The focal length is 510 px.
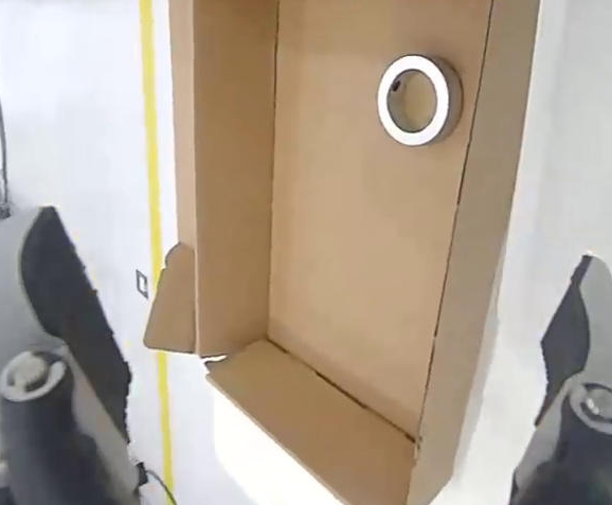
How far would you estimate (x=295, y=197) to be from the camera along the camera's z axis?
1.321ft

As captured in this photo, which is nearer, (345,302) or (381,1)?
(381,1)

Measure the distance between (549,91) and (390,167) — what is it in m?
0.107

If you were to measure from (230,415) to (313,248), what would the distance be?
276 mm

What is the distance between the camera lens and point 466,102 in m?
0.273

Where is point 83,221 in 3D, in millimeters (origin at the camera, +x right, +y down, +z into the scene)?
(-1206, -166, 2742)

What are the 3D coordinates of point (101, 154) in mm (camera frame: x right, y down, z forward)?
(-968, -465, 2383)

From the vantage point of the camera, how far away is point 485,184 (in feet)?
0.770

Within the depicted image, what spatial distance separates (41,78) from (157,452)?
2.123 m

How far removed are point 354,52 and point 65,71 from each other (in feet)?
8.537

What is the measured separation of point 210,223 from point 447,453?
23.9cm

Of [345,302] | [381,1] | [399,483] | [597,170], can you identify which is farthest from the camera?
[345,302]

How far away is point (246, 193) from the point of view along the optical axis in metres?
0.412

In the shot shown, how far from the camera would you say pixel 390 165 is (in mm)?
322

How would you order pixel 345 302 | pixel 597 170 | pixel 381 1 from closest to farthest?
pixel 597 170
pixel 381 1
pixel 345 302

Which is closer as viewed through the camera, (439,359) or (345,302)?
(439,359)

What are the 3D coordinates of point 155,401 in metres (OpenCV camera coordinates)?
(-0.767, 0.759, 2.602)

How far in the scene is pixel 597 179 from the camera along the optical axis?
0.773ft

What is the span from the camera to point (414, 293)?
0.332 metres

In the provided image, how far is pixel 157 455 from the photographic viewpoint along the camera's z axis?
2.746 meters

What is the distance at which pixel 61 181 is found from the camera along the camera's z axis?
112.59 inches

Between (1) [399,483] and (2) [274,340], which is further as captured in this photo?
(2) [274,340]

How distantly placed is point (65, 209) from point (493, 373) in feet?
9.930
